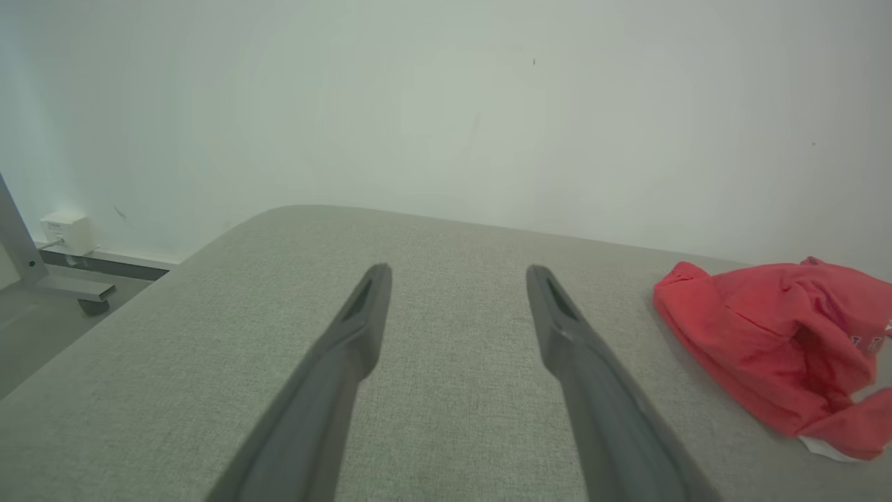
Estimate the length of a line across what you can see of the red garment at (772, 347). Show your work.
Physical span ≈ 12.8 cm
Edge pixels: (772, 265), (772, 427)
Span in pixels = 427 − 265 = 162 px
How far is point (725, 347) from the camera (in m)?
0.252
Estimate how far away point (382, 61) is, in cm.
59.0
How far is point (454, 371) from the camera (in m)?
0.260
